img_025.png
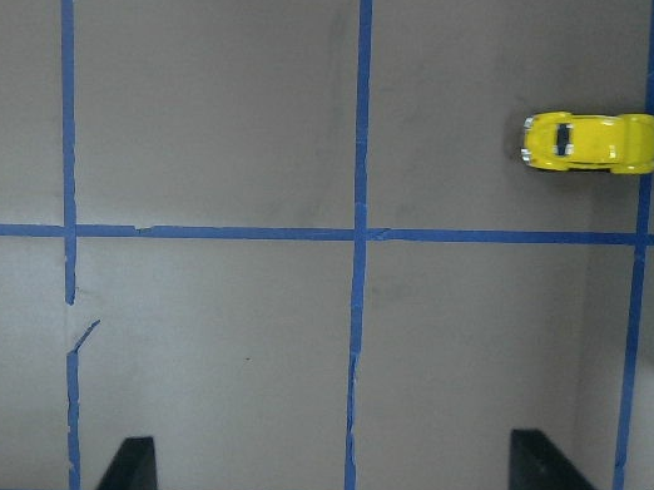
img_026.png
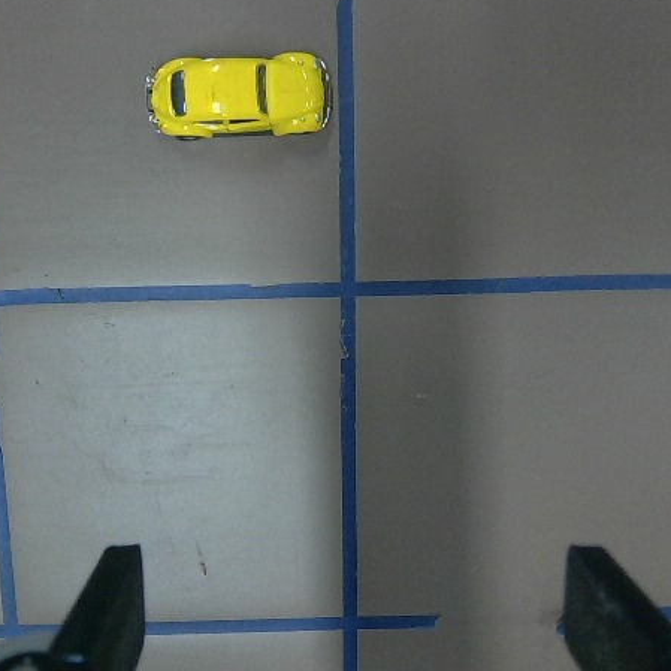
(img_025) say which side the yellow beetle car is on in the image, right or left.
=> right
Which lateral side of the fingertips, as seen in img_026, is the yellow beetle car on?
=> left
